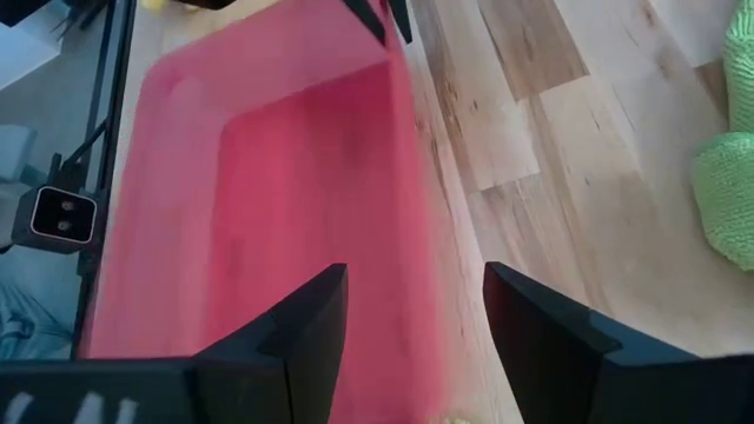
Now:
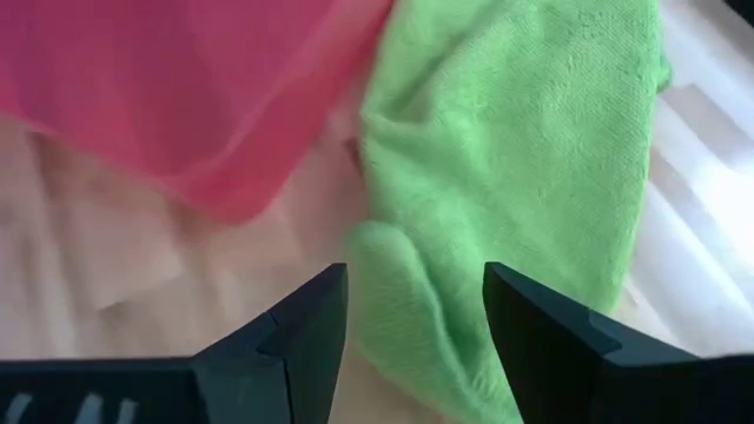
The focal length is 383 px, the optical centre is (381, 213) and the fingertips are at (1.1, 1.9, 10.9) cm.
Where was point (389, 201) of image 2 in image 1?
out of view
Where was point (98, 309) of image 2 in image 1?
[481, 190]
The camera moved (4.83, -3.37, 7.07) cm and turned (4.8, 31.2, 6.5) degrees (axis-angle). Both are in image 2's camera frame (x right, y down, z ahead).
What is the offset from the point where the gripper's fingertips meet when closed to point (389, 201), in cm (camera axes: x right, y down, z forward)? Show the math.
Match in image 1: out of view, so can't triangulate
Depth by eye: about 16.5 cm
Right of the camera = (x - centre x) * depth / focal length = (389 - 381) * 16.5 / 383 = 0.3 cm
Down from the camera = (y - centre y) * depth / focal length = (201 - 213) * 16.5 / 383 = -0.5 cm
Offset = (right, down, depth) - fingertips = (0.3, -0.5, 16.5) - (1.1, 1.9, 10.9) = (-0.8, -2.4, 5.6) cm
If I closed now, would that point be between the fingertips? no
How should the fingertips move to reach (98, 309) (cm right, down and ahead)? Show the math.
Match in image 1: (481, 190)
Lens distortion: small
With the camera's turn undone = (481, 190) rotated by (-4.8, -31.2, -6.5) degrees = (266, 224)
Shift in x = 266 - 98 = 168 px
Pixels from centre = 266 - 381 = -115 px
Depth = (focal length * move right - pixels from centre * move ahead) / shift = (383 * 4.83 - (-115) * 7.07) / 168 = (1849.89 - (-813.05)) / 168 = 2662.94 / 168 = 15.9 cm
Right of the camera: about -12.0 cm
Down from the camera: about 4.0 cm
Offset = (right, down, depth) - fingertips = (-12.0, 4.0, 15.9) - (1.1, 1.9, 10.9) = (-13.1, 2.1, 5.0) cm
If I closed now, would that point be between the fingertips? no
